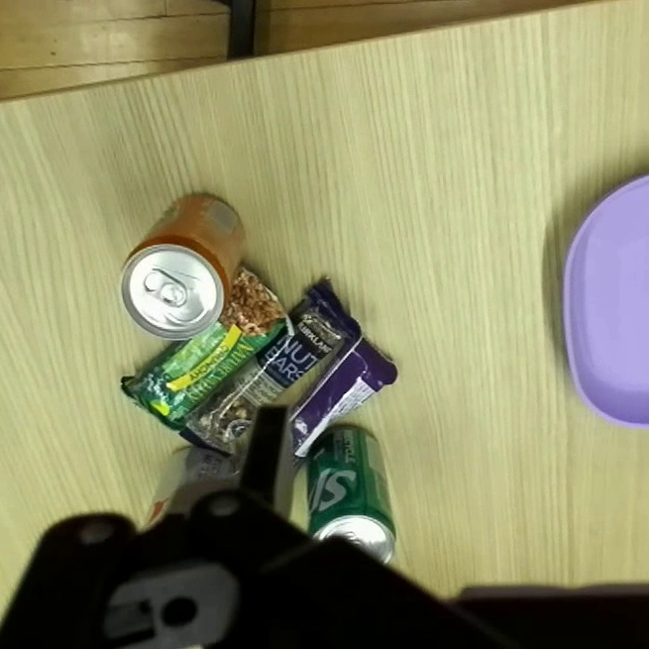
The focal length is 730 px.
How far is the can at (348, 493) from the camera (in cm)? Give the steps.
True size ≈ 5.1 cm
Endpoints: (308, 495), (387, 493)
Size in pixels = √((387 - 308)² + (495 - 493)²) = 79 px
Distance = focal length · true size / size in pixels = 730 · 5.1 / 79 = 47.1 cm
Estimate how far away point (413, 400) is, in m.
0.523
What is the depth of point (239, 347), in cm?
47.4
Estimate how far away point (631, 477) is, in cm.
55.5
